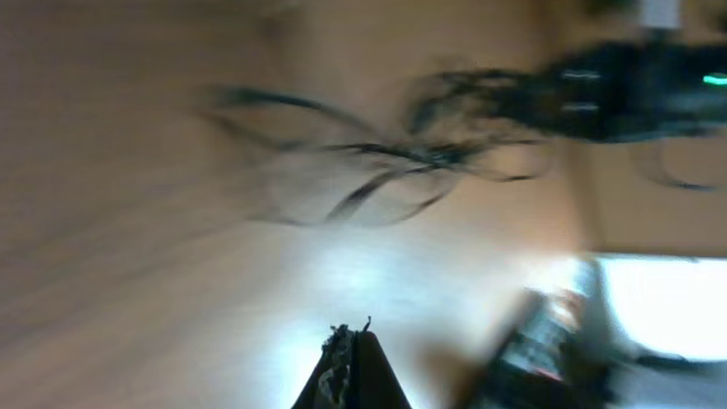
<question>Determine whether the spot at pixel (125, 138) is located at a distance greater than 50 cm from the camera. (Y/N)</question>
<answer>N</answer>
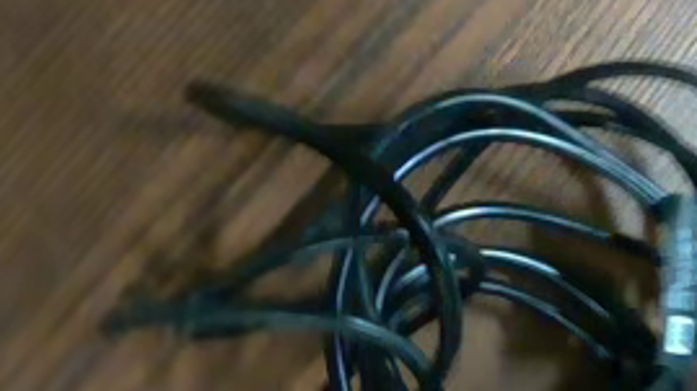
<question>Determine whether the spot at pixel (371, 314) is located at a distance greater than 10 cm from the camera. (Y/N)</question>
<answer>Y</answer>
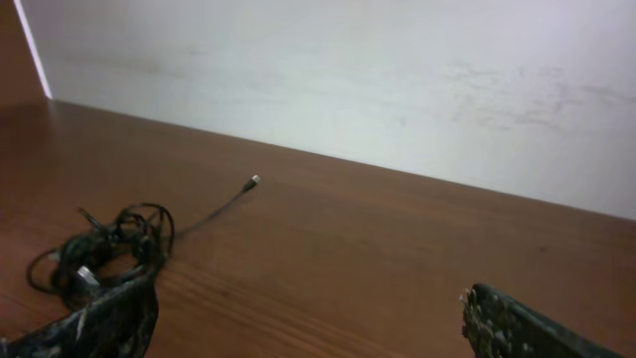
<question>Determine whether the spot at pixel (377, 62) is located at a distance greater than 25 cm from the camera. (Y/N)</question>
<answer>Y</answer>
